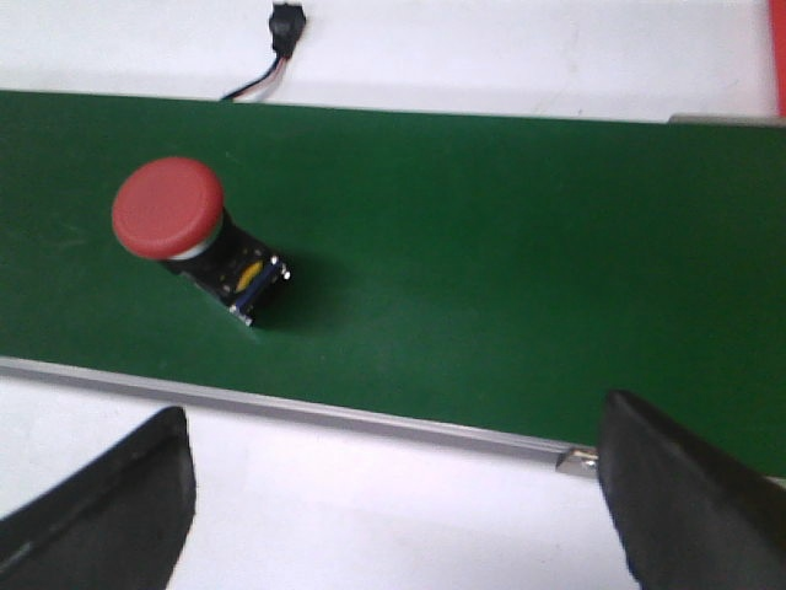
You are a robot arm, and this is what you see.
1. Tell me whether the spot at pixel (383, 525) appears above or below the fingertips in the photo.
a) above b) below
b
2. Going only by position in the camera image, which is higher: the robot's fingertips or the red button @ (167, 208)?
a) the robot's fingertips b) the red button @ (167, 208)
b
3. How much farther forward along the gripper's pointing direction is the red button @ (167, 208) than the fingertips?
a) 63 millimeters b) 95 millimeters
b
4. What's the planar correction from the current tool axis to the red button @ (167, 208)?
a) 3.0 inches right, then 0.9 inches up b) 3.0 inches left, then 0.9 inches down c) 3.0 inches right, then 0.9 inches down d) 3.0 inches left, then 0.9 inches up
d
